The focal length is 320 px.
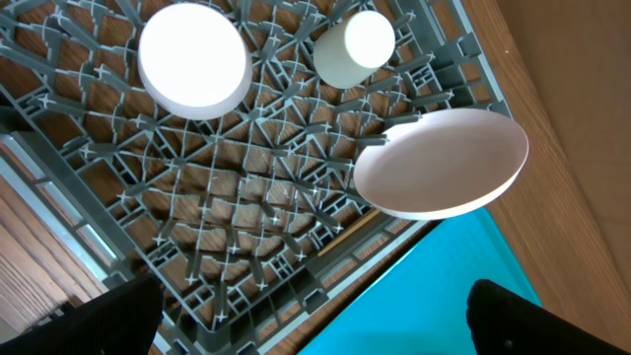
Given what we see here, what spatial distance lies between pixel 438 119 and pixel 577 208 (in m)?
0.431

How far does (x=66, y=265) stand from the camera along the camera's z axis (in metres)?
0.370

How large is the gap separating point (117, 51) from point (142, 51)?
0.127 m

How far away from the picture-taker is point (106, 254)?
0.327 meters

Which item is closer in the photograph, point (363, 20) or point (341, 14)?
point (363, 20)

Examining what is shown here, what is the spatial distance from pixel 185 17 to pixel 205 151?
0.163 metres

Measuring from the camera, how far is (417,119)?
1.327 feet

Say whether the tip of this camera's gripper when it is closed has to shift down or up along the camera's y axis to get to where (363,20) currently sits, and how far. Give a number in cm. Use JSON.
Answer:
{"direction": "up", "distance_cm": 19.3}

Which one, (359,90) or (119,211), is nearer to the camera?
(119,211)

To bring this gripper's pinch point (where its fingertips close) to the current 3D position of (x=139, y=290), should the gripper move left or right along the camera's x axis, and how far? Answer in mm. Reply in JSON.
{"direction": "left", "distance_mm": 46}

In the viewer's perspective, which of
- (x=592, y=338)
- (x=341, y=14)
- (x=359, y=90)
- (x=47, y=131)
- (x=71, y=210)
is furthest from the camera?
(x=359, y=90)

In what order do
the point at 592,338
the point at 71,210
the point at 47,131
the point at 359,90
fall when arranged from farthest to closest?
the point at 359,90
the point at 47,131
the point at 71,210
the point at 592,338

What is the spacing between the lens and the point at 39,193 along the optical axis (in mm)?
280

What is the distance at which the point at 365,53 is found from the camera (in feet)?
1.076

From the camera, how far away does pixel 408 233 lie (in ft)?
1.260

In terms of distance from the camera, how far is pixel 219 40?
0.291 m

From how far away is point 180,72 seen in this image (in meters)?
0.284

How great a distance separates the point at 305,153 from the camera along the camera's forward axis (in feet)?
1.411

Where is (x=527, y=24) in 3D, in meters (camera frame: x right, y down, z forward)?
(0.333, -0.243, 0.499)

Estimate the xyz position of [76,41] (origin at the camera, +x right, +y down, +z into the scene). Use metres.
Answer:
(-0.267, -0.152, 0.352)

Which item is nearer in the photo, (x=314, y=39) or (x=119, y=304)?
(x=119, y=304)

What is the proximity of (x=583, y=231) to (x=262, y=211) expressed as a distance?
0.632m

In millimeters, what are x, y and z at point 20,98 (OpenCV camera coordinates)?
(-317, -86, 339)

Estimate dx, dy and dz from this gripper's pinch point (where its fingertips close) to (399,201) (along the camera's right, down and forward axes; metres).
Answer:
(0.088, -0.010, 0.239)

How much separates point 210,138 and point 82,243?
0.172 meters

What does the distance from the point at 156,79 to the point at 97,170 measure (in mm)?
165

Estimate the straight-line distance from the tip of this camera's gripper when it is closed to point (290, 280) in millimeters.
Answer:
352
